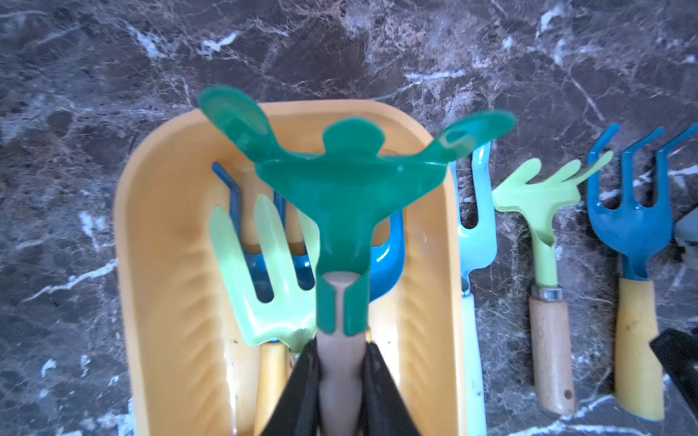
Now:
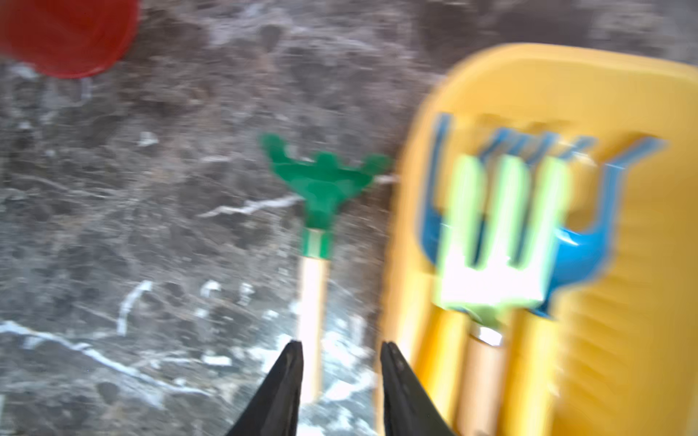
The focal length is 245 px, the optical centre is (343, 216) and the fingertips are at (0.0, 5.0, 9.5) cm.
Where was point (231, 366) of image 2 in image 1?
out of view
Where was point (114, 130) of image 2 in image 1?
out of view
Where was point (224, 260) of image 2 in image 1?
[56, 337]
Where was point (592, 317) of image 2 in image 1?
[409, 320]
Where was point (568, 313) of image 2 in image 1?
[400, 318]
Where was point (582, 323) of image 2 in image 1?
[407, 327]
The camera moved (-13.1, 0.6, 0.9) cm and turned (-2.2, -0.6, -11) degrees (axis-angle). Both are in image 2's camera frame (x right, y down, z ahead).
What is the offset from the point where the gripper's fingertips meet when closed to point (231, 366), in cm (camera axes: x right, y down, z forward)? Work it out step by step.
In image 1: out of view, so can't triangulate
Depth by eye ≈ 17.4 cm
Right of the camera ≈ -8.0 cm
Down from the camera ≈ 10.0 cm
From the fingertips = (right, down, depth) − fingertips = (-8.0, 10.0, 17.4) − (0.0, 5.0, 9.5) = (-8.0, 5.0, 7.9) cm
Between the fingers? no
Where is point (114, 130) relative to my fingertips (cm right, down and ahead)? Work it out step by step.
In image 1: out of view, so can't triangulate
Depth by eye ≈ 15.6 cm
Right of the camera ≈ -14.6 cm
Down from the camera ≈ -5.2 cm
From the fingertips = (right, down, depth) − fingertips = (-14.6, -5.2, 15.6) − (0.0, 5.0, 9.5) = (-14.6, -10.2, 6.1) cm
Between the fingers? no
